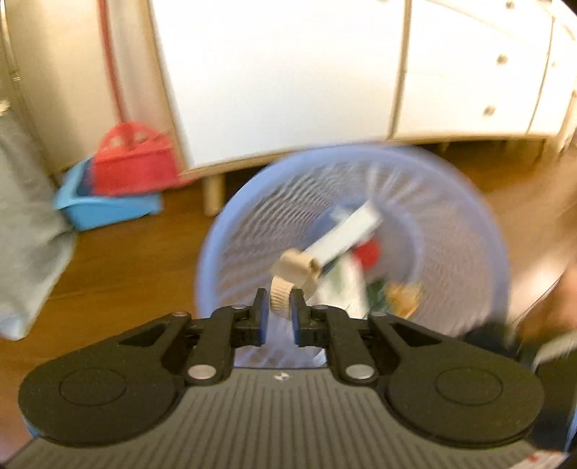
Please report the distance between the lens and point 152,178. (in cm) 53.5 centimeters
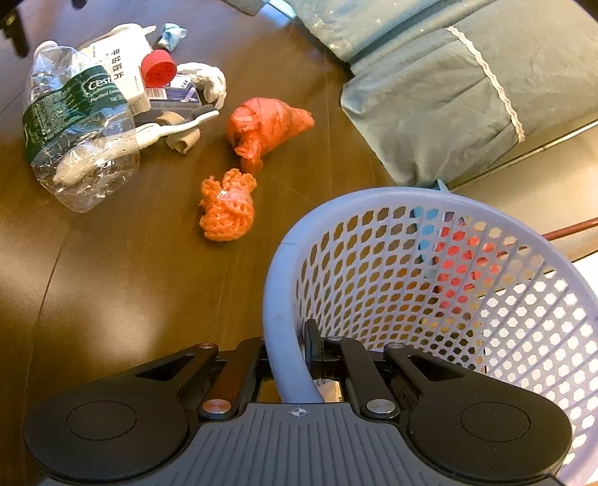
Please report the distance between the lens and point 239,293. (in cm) 27.3 centimeters
